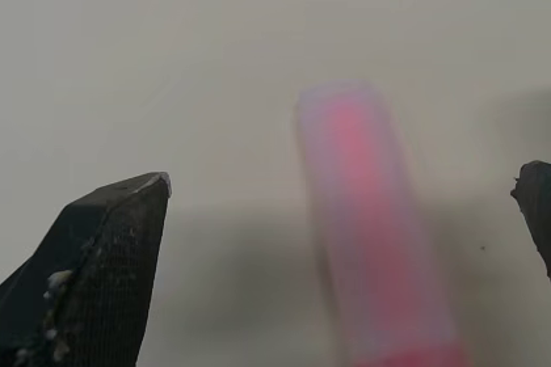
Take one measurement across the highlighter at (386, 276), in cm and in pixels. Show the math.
True size ≈ 2.6 cm
Endpoints: (333, 289), (434, 266)
Apparent size = √((434 - 333)² + (289 - 266)²) = 104 px
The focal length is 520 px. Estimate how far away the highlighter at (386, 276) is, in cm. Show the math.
Depth = focal length · true size / apparent size = 520 · 2.6 / 104 = 13.0 cm
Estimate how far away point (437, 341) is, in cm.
11.8
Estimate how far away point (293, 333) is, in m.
0.129
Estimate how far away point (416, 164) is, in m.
0.154
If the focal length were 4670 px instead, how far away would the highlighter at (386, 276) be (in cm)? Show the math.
Depth = focal length · true size / apparent size = 4670 · 2.6 / 104 = 116.8 cm
